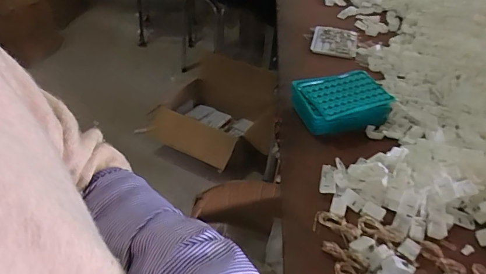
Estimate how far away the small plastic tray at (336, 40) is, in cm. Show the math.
Endpoints: (312, 38), (356, 46)
Real size ~ 10.3 cm
Apparent size = sqrt((356 - 312)**2 + (46 - 38)**2) = 45 px
Focal length ~ 390 px
Distance = focal length * real size / apparent size = 390 * 10.3 / 45 = 89.3 cm
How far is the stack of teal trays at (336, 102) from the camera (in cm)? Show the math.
Endpoints: (297, 113), (394, 97)
Real size ~ 15.9 cm
Apparent size = sqrt((394 - 297)**2 + (113 - 97)**2) = 98 px
Distance = focal length * real size / apparent size = 390 * 15.9 / 98 = 63.3 cm
